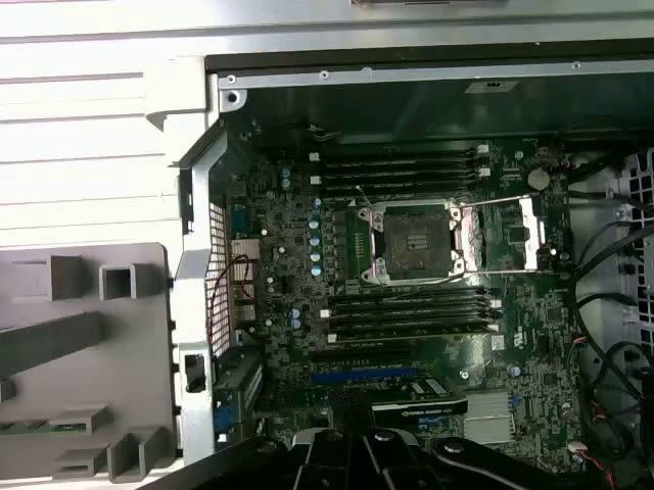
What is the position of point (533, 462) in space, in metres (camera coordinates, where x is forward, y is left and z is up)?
(0.362, -0.189, -0.193)

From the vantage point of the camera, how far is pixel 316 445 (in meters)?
0.108

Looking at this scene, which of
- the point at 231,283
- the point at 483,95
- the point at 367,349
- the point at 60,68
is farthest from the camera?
the point at 60,68

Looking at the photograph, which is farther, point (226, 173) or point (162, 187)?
point (162, 187)

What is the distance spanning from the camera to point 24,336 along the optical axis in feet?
0.895

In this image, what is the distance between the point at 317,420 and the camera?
0.356 m

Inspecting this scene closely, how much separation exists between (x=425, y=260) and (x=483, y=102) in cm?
14.2

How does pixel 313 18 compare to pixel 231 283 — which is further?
pixel 313 18

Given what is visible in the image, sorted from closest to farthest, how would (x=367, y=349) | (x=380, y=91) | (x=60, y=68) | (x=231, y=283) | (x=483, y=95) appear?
1. (x=380, y=91)
2. (x=483, y=95)
3. (x=231, y=283)
4. (x=367, y=349)
5. (x=60, y=68)

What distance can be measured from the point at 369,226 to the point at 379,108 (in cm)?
11.6

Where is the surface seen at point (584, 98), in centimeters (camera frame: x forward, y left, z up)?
(26.9, -17.3, 10.1)

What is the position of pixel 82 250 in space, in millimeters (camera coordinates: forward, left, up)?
(375, 226, -1)

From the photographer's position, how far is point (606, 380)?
0.367m

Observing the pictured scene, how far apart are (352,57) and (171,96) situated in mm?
98

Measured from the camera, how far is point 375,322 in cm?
36.0

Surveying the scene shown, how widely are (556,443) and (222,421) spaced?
0.307 metres

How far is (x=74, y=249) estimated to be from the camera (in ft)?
1.229

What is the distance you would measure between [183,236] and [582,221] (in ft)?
1.184

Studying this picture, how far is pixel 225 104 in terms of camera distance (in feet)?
0.708

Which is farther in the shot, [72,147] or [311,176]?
[72,147]

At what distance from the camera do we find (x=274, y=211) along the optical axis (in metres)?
0.363

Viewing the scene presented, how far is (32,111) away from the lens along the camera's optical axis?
0.382 m

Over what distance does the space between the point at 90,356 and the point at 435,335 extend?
1.033ft
